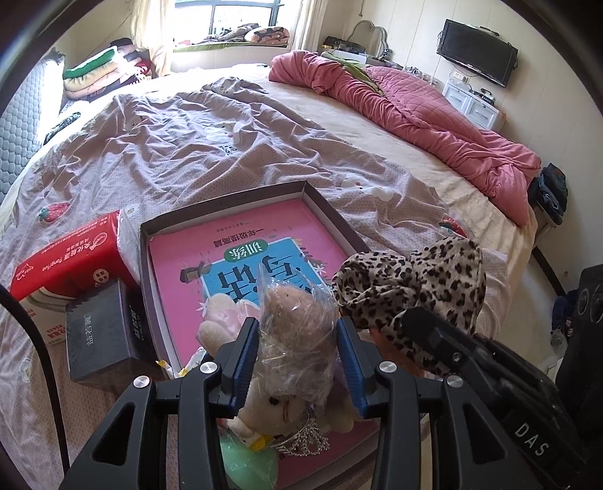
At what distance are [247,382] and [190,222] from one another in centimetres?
22.2

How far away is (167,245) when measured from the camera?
0.758 ft

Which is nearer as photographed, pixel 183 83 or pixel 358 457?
pixel 358 457

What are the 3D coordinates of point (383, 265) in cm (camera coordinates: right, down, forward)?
(5.5, 0.1, 14.5)

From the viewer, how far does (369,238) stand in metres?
0.295

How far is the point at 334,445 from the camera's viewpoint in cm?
14.8

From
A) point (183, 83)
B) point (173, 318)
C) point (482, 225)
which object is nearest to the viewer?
point (173, 318)

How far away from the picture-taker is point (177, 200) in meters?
0.272

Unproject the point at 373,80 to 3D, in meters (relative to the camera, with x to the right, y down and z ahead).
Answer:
(0.338, -0.838, 0.771)

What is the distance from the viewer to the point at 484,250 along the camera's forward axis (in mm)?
297

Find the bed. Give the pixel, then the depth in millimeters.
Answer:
[234,158], 341 millimeters

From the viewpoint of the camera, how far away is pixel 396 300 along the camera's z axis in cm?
12.4

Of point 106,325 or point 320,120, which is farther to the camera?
point 320,120

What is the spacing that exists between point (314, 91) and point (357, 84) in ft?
0.648

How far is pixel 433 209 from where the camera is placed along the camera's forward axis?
0.348 m

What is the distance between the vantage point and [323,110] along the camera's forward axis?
0.638 meters

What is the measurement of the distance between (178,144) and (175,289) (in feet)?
1.152

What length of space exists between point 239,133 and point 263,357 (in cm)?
43.9
